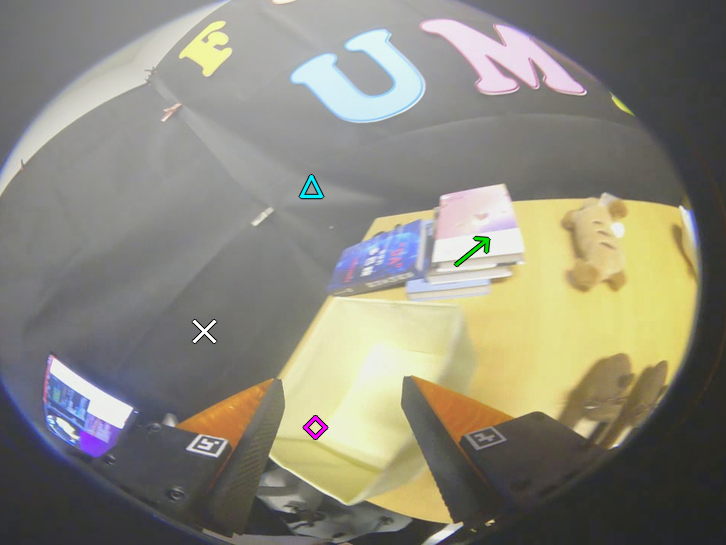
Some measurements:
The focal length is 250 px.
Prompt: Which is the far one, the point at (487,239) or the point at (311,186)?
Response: the point at (311,186)

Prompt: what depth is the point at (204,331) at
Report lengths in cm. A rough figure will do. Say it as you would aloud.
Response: seventy-four centimetres

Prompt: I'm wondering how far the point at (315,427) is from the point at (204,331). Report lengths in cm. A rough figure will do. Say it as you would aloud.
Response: sixty-four centimetres

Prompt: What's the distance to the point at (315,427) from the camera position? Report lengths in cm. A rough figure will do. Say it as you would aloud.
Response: thirty-three centimetres

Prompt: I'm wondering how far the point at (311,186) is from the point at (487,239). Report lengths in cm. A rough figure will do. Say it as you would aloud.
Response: sixty-nine centimetres

